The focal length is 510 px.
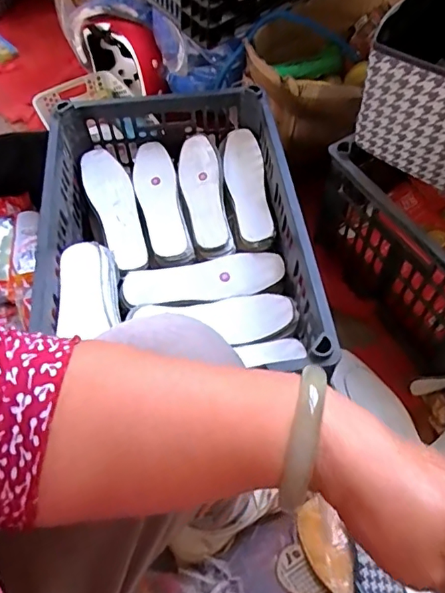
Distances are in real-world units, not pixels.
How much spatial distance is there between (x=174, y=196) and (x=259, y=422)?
2.066 ft

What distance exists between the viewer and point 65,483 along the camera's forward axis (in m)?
0.284

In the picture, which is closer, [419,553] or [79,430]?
[419,553]

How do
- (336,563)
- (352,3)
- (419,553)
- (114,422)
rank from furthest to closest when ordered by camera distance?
(352,3) → (336,563) → (114,422) → (419,553)

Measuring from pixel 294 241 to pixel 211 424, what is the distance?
1.553 feet

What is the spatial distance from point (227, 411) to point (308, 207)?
662 millimetres

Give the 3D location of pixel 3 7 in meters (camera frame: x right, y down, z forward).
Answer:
(-0.622, -0.817, 1.349)

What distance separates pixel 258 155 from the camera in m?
0.831

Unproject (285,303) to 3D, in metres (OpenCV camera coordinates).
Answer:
(0.089, 0.008, 0.717)

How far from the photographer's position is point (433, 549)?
244mm

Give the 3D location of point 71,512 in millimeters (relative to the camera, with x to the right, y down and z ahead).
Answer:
(-81, 113, 299)

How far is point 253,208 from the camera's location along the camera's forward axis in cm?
80.4

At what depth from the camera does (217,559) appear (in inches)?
29.10

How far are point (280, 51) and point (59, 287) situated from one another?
0.651 m

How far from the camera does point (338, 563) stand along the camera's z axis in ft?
2.312

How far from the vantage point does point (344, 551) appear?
2.346 feet

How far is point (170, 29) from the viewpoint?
3.037 feet

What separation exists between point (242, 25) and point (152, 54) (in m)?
0.294

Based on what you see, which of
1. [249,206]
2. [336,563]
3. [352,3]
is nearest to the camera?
[336,563]

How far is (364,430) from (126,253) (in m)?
0.563

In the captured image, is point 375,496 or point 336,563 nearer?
point 375,496

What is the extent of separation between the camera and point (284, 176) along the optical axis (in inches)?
28.13

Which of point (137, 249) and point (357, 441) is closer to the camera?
point (357, 441)
